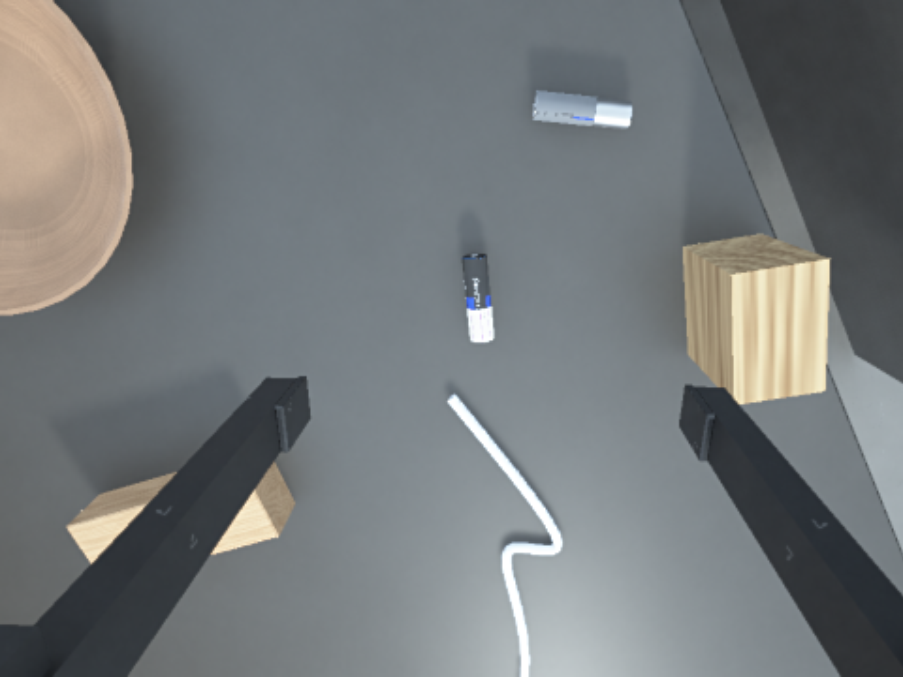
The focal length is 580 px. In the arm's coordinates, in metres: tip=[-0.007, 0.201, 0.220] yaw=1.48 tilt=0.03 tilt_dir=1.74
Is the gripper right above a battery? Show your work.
Battery: pixel (478, 298)
Going straight down, the gripper lands at: (488, 238)
Gap right in the picture ≈ -0.005 m
Gap up in the picture ≈ -0.032 m
Picture right, in the arm's axes = (cos(yaw), sin(yaw)) = (cos(1.48), sin(1.48)) = (0.091, 0.996)
Picture up, in the arm's axes = (-sin(yaw), cos(yaw)) = (-0.996, 0.091)
Move = gap right × picture right + gap up × picture up = -0.005 × (0.091, 0.996) + (-0.032) × (-0.996, 0.091) = (0.031, -0.008) m
New position = tip + move = (-0.007, 0.201) + (0.031, -0.008) = (0.024, 0.193) m
Length of the move = √(0.031² + (-0.008)²) = 0.032 m
Lined up (within 0.02 m)? 0.032 ≥ 0.02, so no
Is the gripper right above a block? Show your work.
Block: pixel (757, 316)
Going straight down, the gripper lands at: (488, 238)
Gap right in the picture ≈ 0.129 m
Gap up in the picture ≈ -0.023 m
Picture right, in the arm's axes = (cos(yaw), sin(yaw)) = (cos(1.48), sin(1.48)) = (0.091, 0.996)
Picture up, in the arm's axes = (-sin(yaw), cos(yaw)) = (-0.996, 0.091)
Move = gap right × picture right + gap up × picture up = 0.129 × (0.091, 0.996) + (-0.023) × (-0.996, 0.091) = (0.035, 0.126) m
New position = tip + move = (-0.007, 0.201) + (0.035, 0.126) = (0.028, 0.327) m
Length of the move = √(0.035² + 0.126²) = 0.131 m
Lined up (within 0.02 m)? 0.131 ≥ 0.02, so no
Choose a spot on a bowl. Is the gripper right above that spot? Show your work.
Bowl: pixel (4, 157)
Going straight down, the gripper lands at: (488, 238)
Gap right in the picture ≈ -0.257 m
Gap up in the picture ≈ 0.039 m
Picture right, in the arm's axes = (cos(yaw), sin(yaw)) = (cos(1.48), sin(1.48)) = (0.091, 0.996)
Picture up, in the arm's axes = (-sin(yaw), cos(yaw)) = (-0.996, 0.091)
Move = gap right × picture right + gap up × picture up = -0.257 × (0.091, 0.996) + 0.039 × (-0.996, 0.091) = (-0.062, -0.252) m
New position = tip + move = (-0.007, 0.201) + (-0.062, -0.252) = (-0.069, -0.051) m
Length of the move = √((-0.062)² + (-0.252)²) = 0.260 m
Lined up (within 0.02 m)? 0.260 ≥ 0.02, so no
